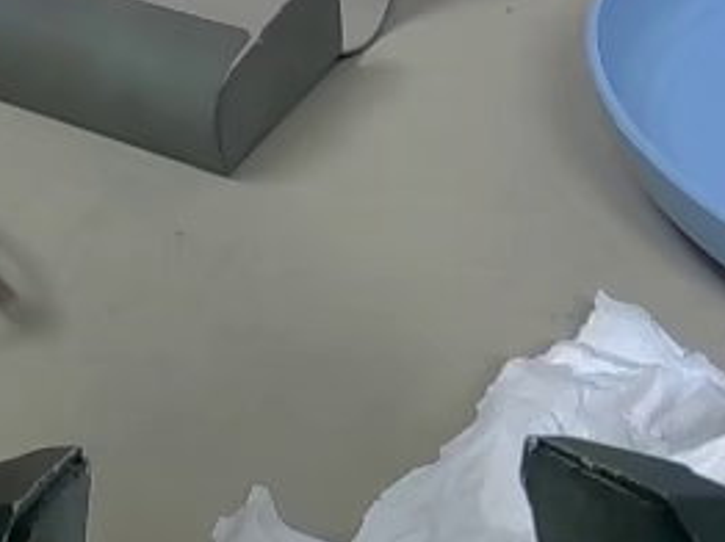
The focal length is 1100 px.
Input: Tell me the distance from the viewpoint to the spot at pixel (626, 432).
Output: 195 mm
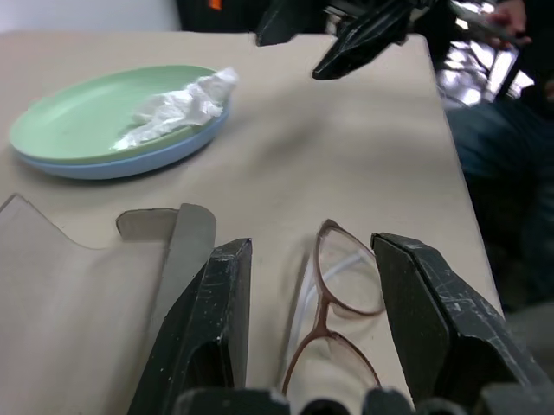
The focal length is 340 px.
Input: Tell me the distance from the viewpoint to the spot at pixel (349, 385).
Output: 150 mm
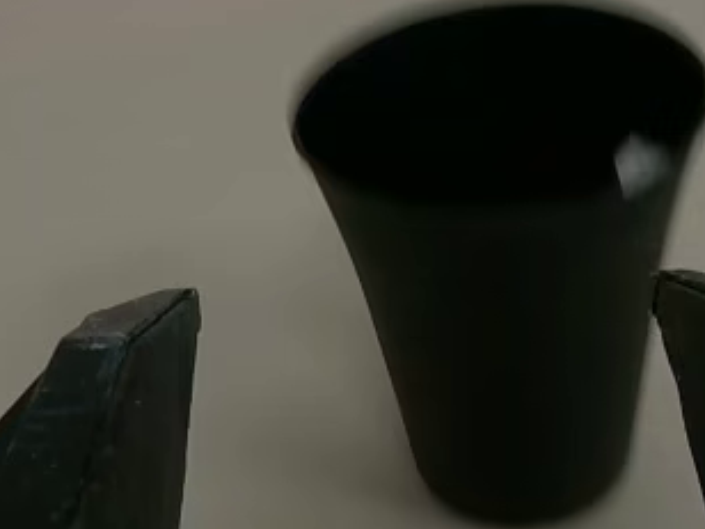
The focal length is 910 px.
Input: Tell me the distance from the viewpoint to the spot at pixel (58, 433).
Output: 68 mm
